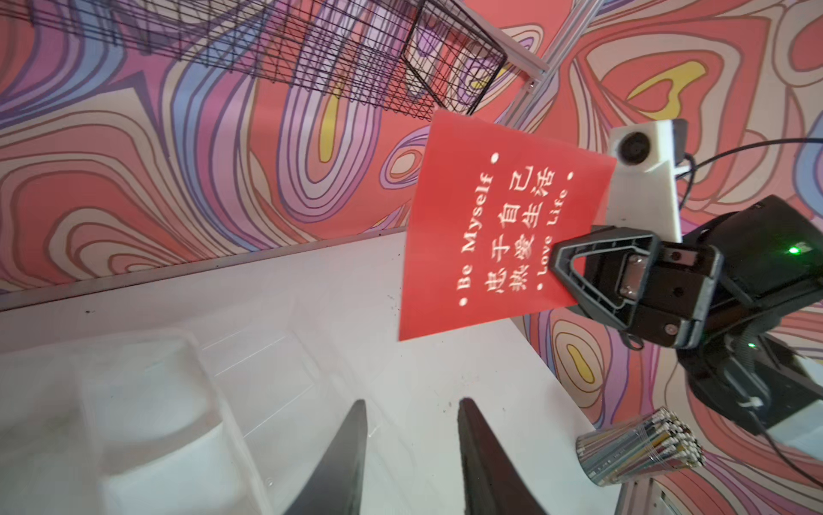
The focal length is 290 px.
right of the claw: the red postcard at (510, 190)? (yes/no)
yes
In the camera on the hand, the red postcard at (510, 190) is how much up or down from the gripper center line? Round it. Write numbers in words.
five centimetres up
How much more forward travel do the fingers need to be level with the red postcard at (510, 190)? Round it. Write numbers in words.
eight centimetres
